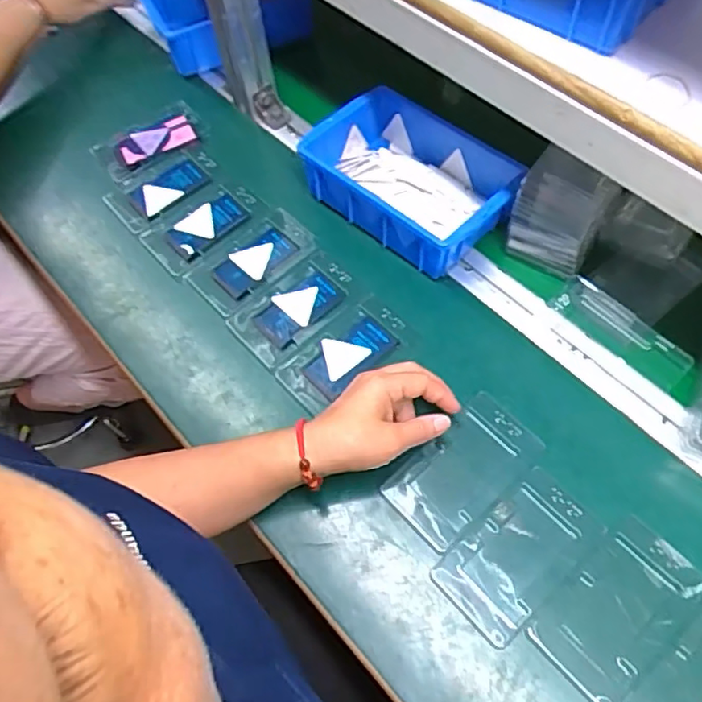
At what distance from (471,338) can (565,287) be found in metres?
0.107

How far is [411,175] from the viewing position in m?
0.658

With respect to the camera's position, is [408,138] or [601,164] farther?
[408,138]

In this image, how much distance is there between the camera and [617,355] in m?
0.570

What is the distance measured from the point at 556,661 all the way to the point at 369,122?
55.4 centimetres

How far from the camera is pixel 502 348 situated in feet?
1.898

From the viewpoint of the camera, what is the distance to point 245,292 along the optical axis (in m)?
0.617

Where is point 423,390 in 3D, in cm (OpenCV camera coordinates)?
(5.9, 3.2, 49.8)

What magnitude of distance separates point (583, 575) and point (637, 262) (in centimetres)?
30.2

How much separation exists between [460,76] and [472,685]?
460mm

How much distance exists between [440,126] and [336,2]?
0.174m

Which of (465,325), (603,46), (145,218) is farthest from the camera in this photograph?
(145,218)

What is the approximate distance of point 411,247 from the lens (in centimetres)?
61.0

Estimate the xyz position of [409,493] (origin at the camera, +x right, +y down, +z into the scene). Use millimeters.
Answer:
(49, 120, 516)

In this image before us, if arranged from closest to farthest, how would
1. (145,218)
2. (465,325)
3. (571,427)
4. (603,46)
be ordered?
1. (603,46)
2. (571,427)
3. (465,325)
4. (145,218)

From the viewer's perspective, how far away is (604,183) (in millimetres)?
539

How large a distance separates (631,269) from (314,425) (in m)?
0.349

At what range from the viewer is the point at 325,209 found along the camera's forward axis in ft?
2.177

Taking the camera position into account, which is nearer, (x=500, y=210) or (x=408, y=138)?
(x=500, y=210)

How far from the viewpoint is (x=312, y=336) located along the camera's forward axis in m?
0.584

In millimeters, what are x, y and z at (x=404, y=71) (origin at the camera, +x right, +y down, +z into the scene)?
(74, -389, 856)

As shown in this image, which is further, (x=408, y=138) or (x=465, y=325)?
(x=408, y=138)

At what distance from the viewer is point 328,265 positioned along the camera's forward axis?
62.0 centimetres
